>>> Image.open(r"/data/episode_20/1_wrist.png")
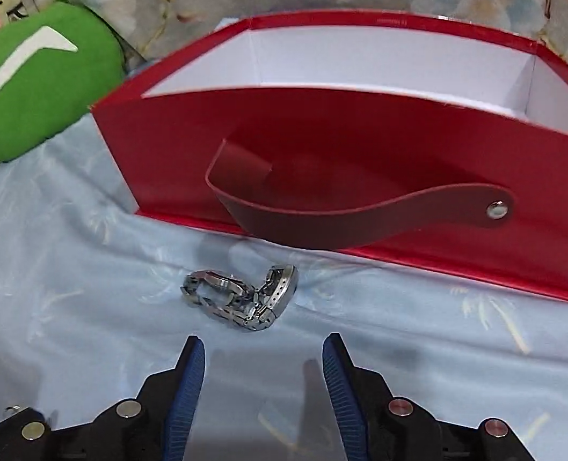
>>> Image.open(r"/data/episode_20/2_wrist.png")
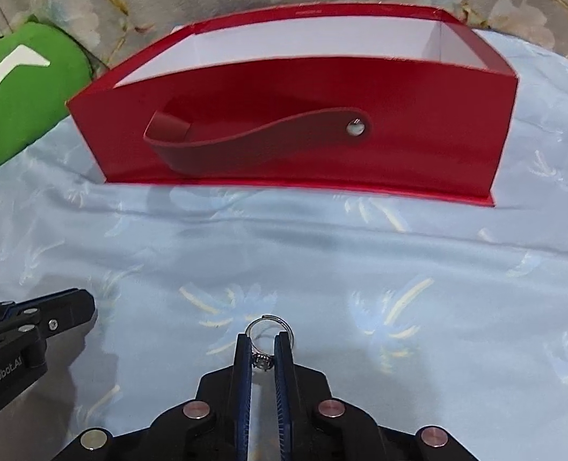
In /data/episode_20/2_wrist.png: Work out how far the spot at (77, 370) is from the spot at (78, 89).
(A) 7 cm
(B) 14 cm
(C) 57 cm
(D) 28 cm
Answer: C
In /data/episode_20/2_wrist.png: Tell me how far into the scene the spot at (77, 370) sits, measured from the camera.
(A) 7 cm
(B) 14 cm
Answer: B
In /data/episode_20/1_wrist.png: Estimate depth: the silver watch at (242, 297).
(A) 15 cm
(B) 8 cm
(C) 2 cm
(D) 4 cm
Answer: A
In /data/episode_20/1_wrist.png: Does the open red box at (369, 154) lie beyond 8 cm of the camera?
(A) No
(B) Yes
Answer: B
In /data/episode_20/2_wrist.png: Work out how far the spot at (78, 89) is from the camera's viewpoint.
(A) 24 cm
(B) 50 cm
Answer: B
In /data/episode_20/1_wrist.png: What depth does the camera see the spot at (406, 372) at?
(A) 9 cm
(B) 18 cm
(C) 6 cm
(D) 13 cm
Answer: D
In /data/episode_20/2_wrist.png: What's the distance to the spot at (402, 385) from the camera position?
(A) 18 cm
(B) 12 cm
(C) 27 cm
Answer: B
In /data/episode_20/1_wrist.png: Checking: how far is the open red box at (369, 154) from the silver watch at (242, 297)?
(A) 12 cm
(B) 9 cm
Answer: B
